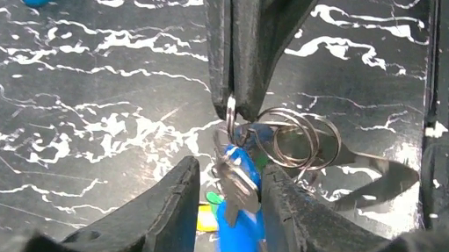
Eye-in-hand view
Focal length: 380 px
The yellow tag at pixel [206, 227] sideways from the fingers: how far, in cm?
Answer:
Left by 2.0 centimetres
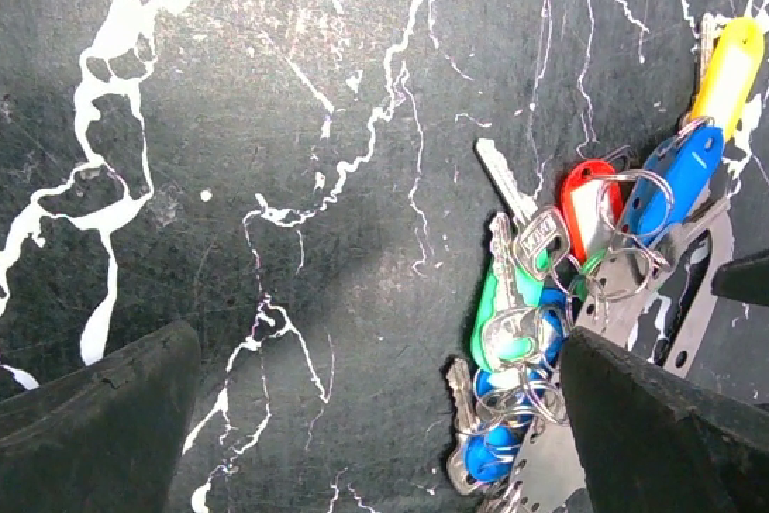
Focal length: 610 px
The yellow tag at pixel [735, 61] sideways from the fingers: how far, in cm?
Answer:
Right by 13.0 centimetres
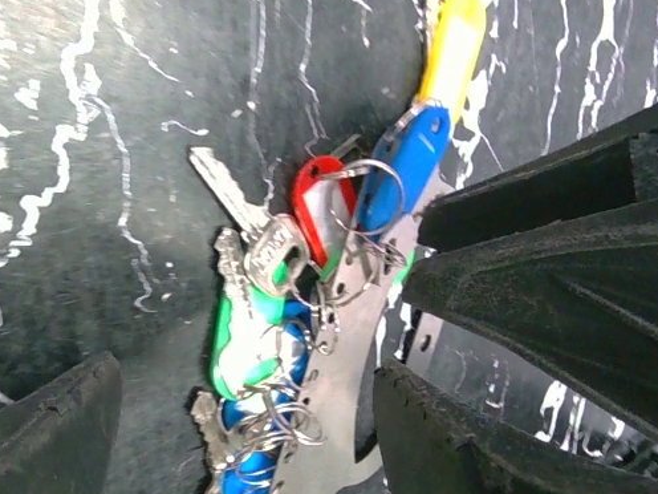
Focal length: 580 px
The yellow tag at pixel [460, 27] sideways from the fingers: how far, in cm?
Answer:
Right by 7.4 centimetres
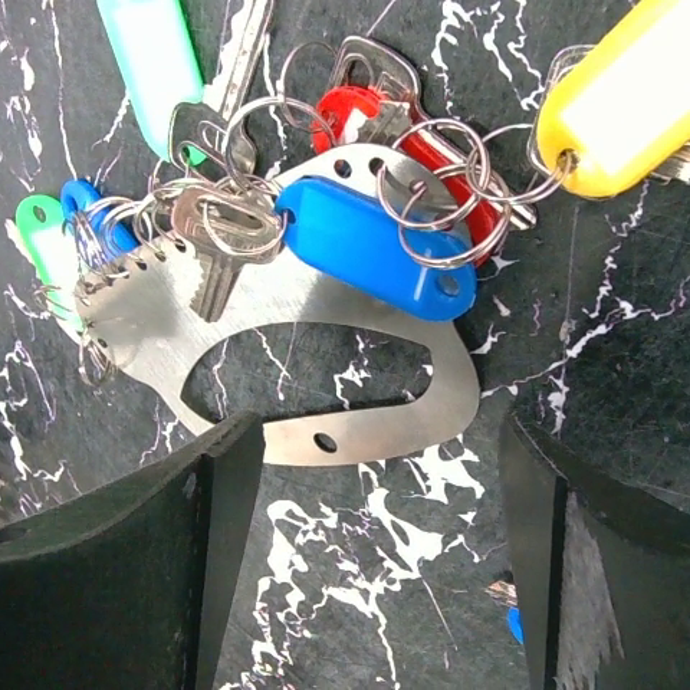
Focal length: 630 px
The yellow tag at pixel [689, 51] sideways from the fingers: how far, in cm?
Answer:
Right by 5.1 centimetres
